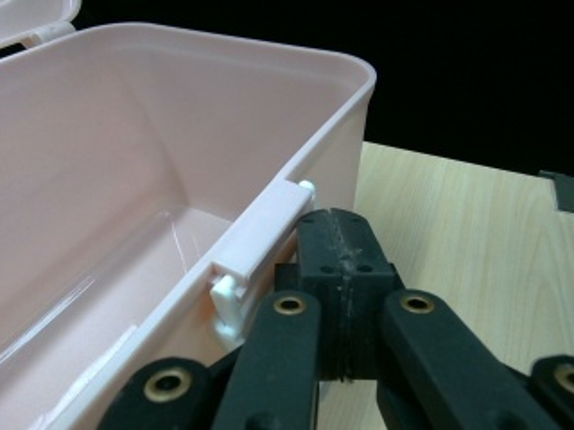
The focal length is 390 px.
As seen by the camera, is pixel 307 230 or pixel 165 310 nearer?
pixel 165 310

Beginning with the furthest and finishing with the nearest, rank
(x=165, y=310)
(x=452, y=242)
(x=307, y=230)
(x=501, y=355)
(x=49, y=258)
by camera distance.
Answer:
1. (x=452, y=242)
2. (x=49, y=258)
3. (x=501, y=355)
4. (x=307, y=230)
5. (x=165, y=310)

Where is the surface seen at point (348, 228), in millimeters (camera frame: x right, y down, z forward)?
(15, 3, 92)

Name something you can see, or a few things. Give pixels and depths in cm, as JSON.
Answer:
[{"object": "white latch", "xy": [262, 237], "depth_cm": 8.2}]

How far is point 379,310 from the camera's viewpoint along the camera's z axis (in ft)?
0.239

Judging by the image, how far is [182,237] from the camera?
27.0 centimetres

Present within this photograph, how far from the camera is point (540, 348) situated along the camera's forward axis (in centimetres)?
20.0

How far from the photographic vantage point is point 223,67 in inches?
8.16

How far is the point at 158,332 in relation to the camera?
69mm

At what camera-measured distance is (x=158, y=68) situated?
0.749 feet

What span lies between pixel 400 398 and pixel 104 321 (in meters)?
0.201

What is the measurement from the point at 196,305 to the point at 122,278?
7.44 inches

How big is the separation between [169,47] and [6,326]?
17.6 cm

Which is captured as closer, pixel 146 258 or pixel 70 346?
pixel 70 346

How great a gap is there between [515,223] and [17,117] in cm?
30.9

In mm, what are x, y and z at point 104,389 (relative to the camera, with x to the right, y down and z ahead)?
(-29, 28, 62)

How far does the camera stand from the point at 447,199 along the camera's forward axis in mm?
290

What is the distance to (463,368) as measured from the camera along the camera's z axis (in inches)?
2.06
